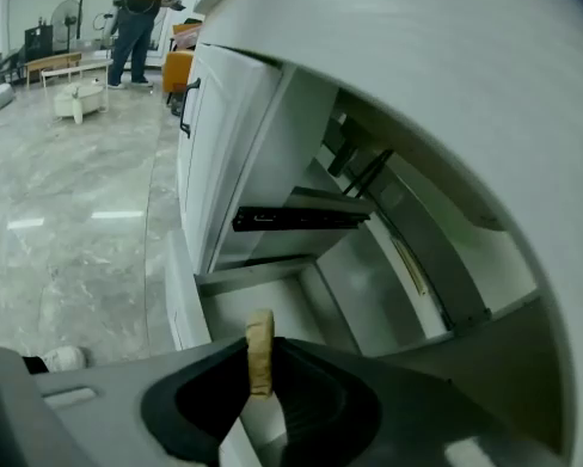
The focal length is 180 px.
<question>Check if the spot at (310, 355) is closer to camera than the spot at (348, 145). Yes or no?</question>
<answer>Yes</answer>
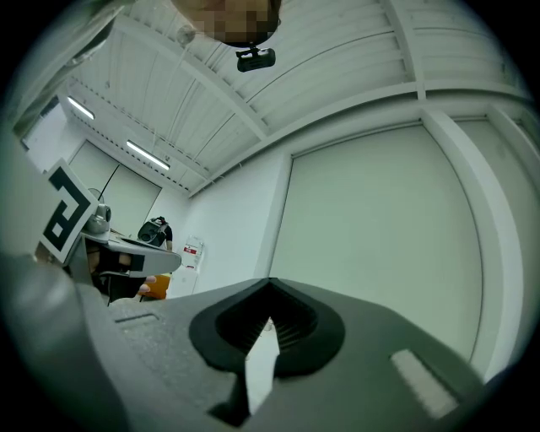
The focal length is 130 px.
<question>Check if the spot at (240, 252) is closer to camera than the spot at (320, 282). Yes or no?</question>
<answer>No</answer>
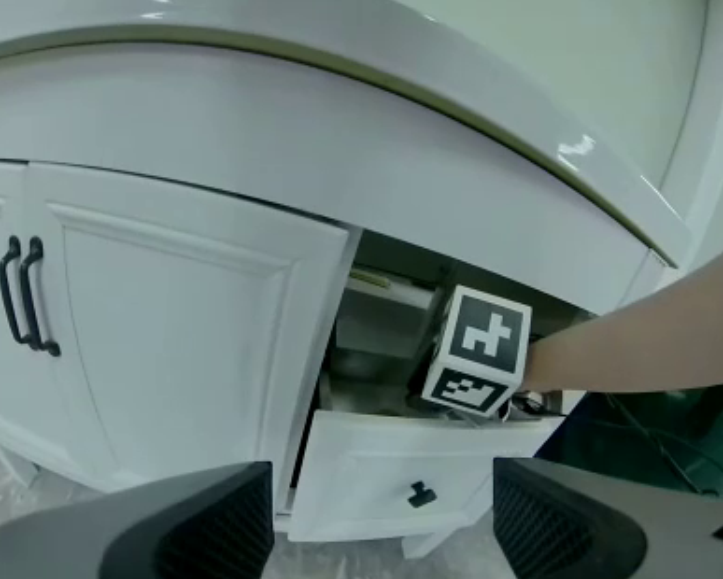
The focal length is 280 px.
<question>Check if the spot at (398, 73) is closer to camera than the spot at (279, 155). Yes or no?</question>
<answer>Yes</answer>
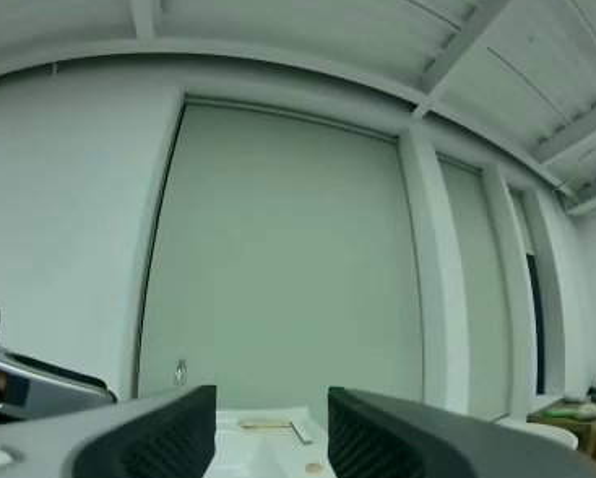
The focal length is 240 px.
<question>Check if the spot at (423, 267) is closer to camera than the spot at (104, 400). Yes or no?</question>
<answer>No</answer>
